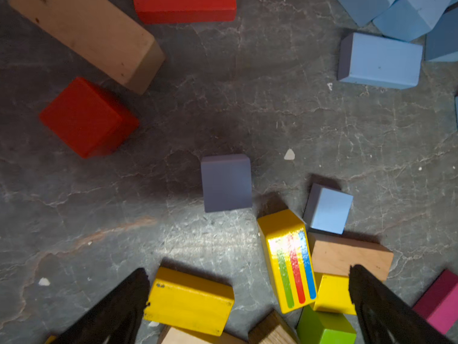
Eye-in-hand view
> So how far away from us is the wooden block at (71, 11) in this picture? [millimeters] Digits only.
100
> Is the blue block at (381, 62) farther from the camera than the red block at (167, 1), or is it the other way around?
blue block
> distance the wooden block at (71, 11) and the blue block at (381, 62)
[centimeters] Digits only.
19
